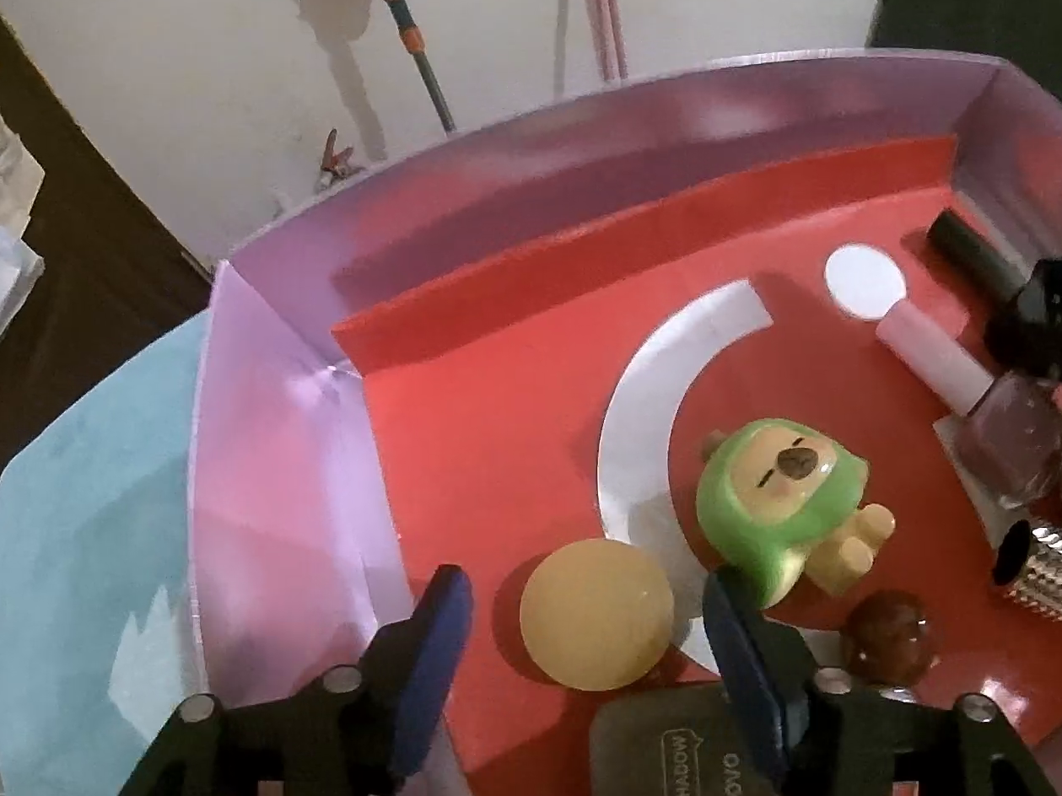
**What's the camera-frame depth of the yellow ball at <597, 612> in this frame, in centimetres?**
That's 12.1 cm.

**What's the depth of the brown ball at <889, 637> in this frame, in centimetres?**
That's 10.1 cm.

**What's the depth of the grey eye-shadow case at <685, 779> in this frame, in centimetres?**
That's 9.8 cm.

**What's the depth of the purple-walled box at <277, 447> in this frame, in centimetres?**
That's 12.5 cm.

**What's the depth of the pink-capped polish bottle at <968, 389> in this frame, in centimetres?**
That's 12.6 cm.

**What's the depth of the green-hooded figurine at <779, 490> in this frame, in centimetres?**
That's 10.8 cm.

